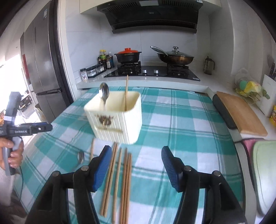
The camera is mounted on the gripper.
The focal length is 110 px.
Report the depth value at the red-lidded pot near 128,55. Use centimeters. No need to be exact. 78 cm
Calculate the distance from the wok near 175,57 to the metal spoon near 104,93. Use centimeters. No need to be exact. 61 cm
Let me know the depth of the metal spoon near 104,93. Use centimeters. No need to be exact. 36 cm
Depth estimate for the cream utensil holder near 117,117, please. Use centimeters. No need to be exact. 27 cm
